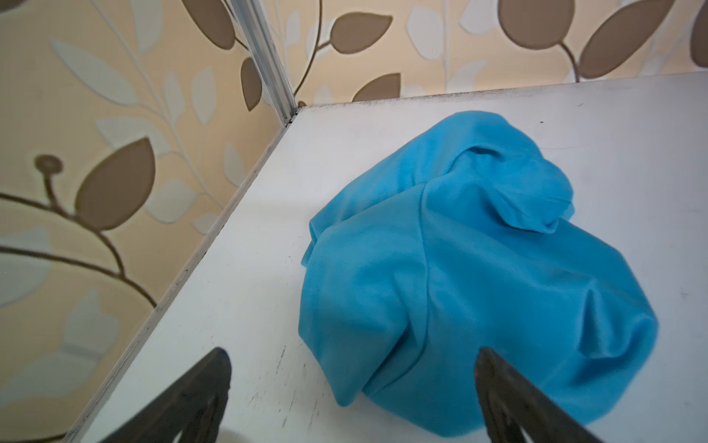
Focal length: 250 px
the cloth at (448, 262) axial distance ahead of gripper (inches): 2
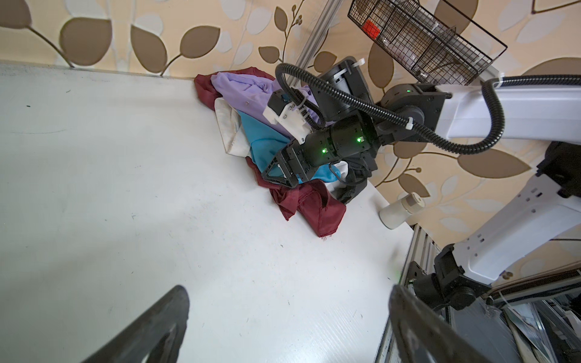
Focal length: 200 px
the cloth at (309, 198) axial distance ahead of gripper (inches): 13
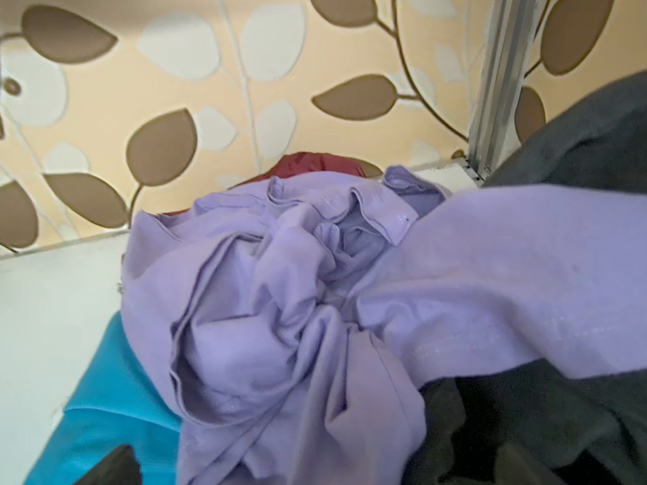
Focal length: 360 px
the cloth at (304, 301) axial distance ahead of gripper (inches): 5
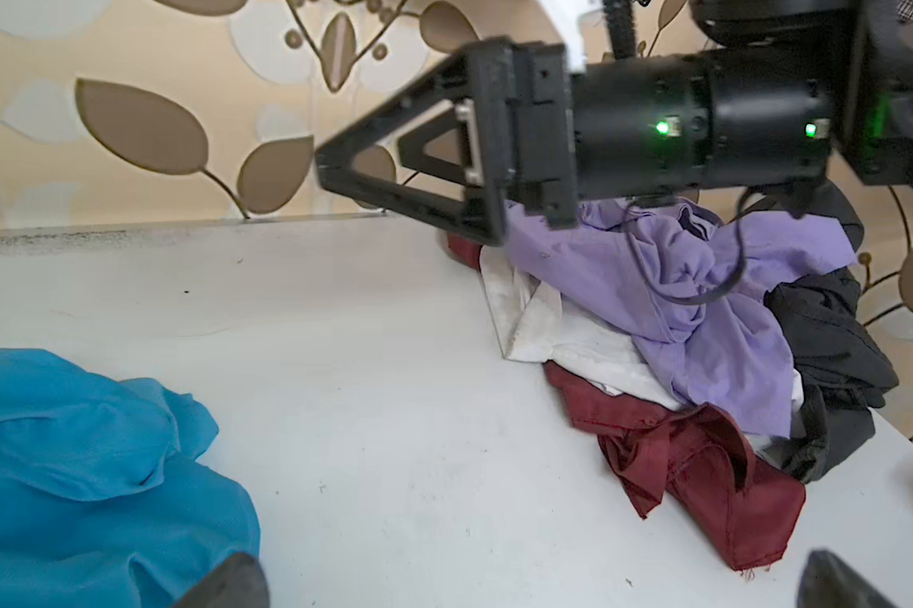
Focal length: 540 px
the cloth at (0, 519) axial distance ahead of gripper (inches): 4
